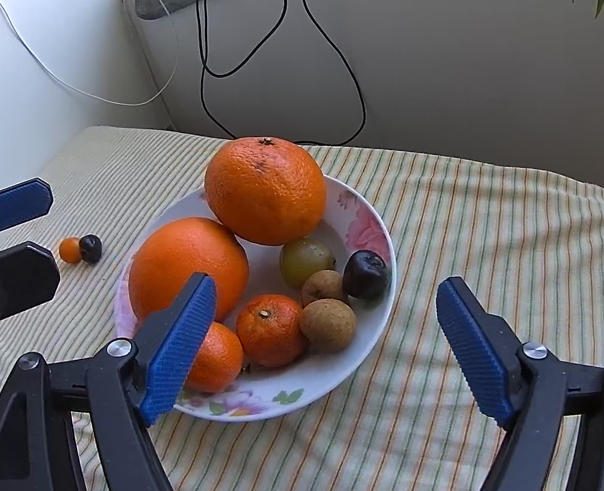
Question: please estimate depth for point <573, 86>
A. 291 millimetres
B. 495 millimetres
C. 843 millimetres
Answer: A.

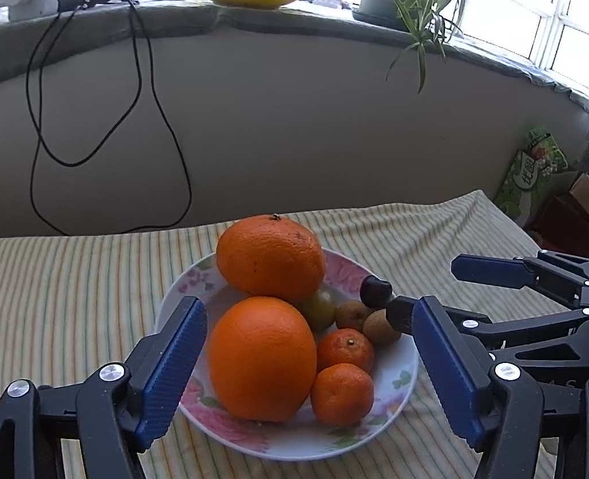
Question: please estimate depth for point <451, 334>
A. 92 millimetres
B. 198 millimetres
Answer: A.

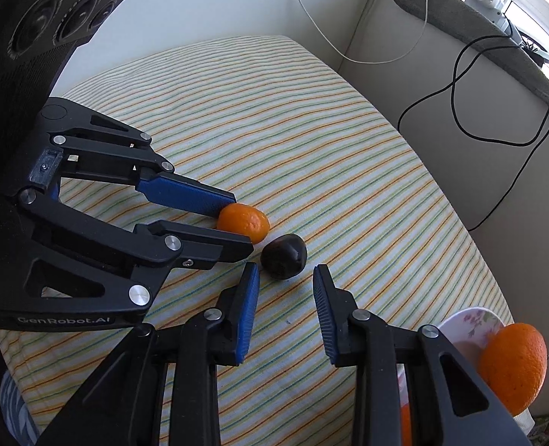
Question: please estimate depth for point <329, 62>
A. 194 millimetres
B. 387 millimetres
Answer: B.

